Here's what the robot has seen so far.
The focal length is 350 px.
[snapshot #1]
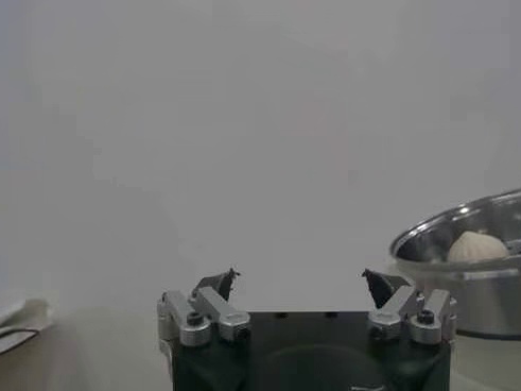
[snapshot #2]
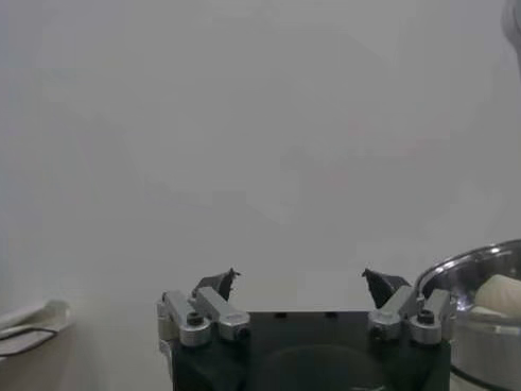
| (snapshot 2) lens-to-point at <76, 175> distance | 29.3 in |
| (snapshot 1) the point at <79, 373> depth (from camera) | 29.4 in |
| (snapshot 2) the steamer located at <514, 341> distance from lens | 11.0 in |
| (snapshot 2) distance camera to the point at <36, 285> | 29.9 in |
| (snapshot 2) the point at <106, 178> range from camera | 29.0 in |
